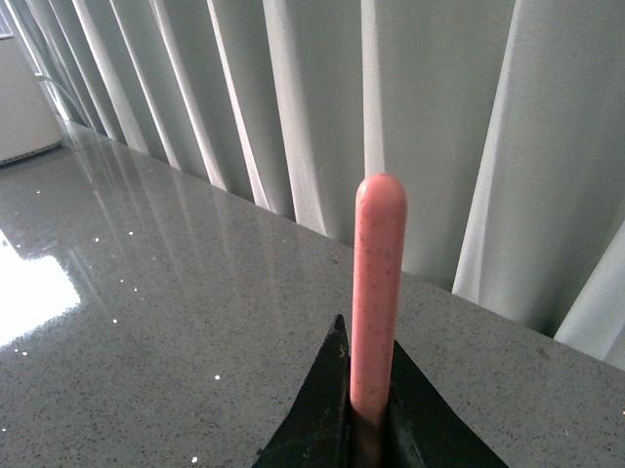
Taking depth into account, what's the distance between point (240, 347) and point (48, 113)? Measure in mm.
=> The distance separating point (240, 347) and point (48, 113) is roughly 967 mm.
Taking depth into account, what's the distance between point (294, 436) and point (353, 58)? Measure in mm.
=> The distance separating point (294, 436) and point (353, 58) is roughly 439 mm.
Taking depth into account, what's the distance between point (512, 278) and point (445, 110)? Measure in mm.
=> The distance separating point (512, 278) and point (445, 110) is roughly 200 mm.
